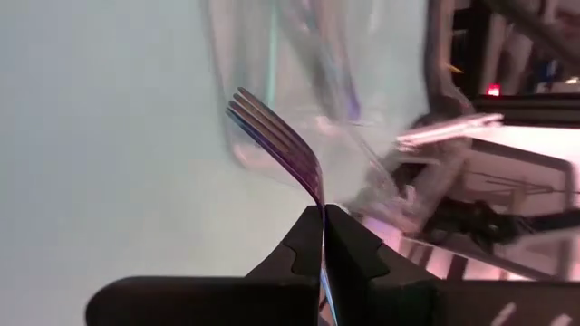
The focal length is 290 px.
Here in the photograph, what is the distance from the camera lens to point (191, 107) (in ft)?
0.508

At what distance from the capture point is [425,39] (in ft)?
1.388

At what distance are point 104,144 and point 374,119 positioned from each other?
10.92 inches

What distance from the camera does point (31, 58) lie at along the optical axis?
10.3 cm

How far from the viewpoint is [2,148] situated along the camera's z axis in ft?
0.330

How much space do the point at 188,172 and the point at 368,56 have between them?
0.231 m

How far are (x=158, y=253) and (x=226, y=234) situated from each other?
4.4 cm

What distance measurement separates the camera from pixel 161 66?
140mm

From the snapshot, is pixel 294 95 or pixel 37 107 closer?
pixel 37 107

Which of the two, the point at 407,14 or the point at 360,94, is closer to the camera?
the point at 360,94

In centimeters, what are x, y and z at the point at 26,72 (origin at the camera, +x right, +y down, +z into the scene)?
(-9.4, -3.3, 10.3)

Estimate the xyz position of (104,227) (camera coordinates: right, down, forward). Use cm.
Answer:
(-8.4, 2.8, 12.9)

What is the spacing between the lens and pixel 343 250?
7.4cm

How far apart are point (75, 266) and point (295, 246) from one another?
108 millimetres

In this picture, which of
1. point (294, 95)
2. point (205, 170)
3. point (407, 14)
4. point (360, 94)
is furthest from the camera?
point (407, 14)

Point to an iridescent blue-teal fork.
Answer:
(276,139)

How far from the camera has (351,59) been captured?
0.907 feet

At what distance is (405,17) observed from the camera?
36.2 centimetres
